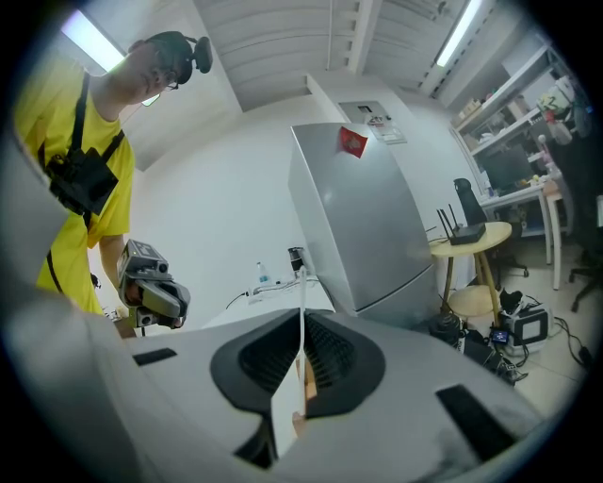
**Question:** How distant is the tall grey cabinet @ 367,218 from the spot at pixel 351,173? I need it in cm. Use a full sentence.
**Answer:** The vector from the spot at pixel 351,173 to the tall grey cabinet @ 367,218 has a length of 20.4 cm.

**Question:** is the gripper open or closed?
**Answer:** it looks nearly closed, with just a narrow gap between the black fingers.

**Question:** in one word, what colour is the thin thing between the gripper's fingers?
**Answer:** white

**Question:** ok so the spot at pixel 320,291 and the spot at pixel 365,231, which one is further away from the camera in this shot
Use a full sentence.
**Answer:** Comparing the spot at pixel 365,231 and the spot at pixel 320,291, the more distant object is the spot at pixel 320,291.

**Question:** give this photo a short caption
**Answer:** gripper view of a workspace with a silver fridge

